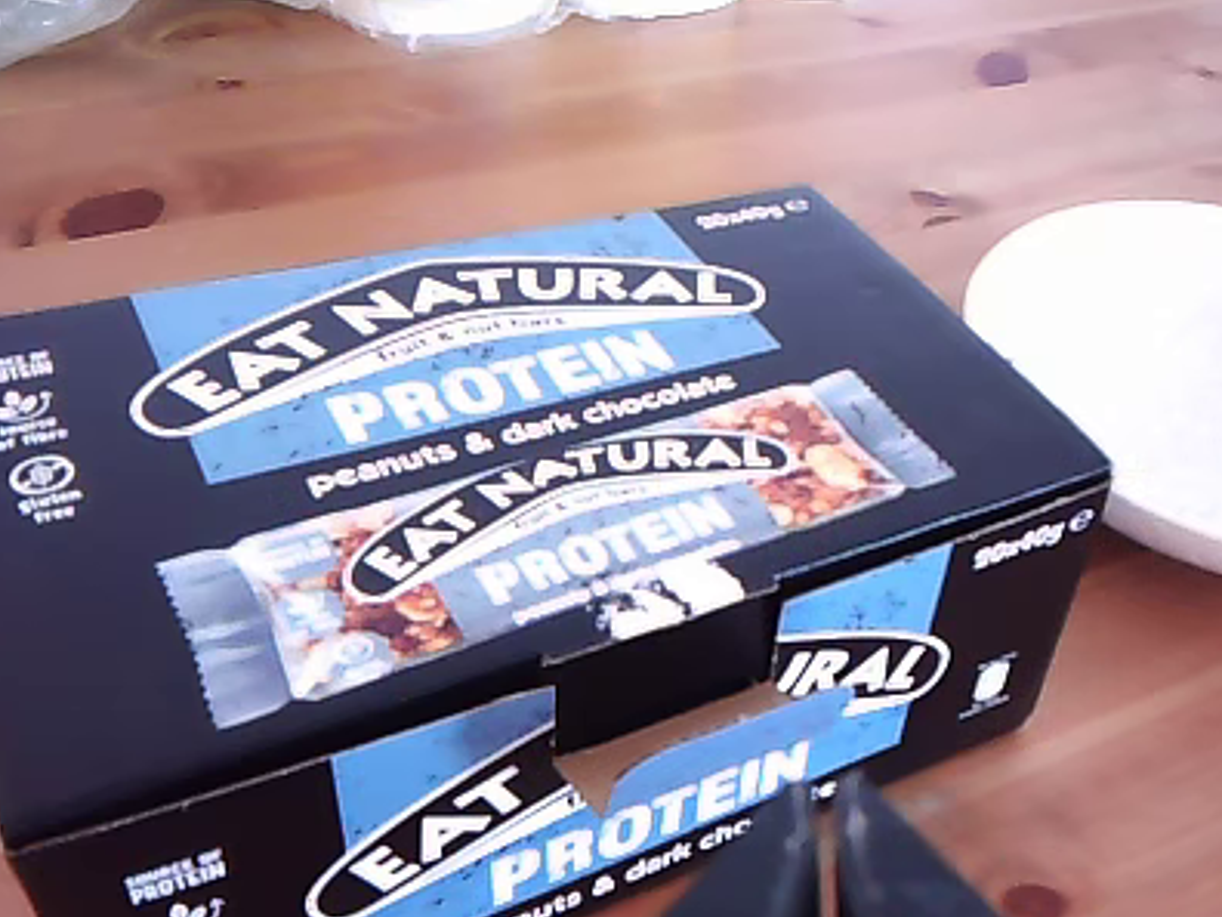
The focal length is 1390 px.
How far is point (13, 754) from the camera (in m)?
0.23
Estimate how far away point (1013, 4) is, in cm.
75.0
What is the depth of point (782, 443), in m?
0.31
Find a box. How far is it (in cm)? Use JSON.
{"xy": [350, 566], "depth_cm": 26.5}
